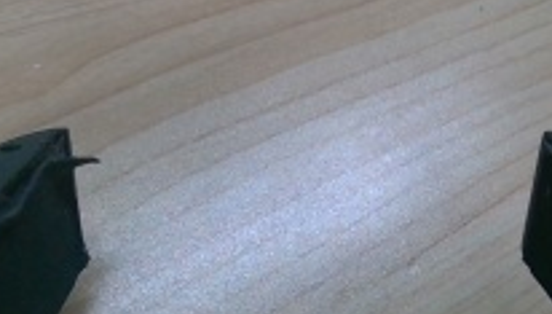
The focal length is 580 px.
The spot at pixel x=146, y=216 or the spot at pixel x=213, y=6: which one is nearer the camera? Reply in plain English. Should be the spot at pixel x=146, y=216.
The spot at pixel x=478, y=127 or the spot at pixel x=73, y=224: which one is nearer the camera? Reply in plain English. Should be the spot at pixel x=73, y=224.
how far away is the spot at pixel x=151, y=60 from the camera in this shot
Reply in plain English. Estimated at 0.138 m.
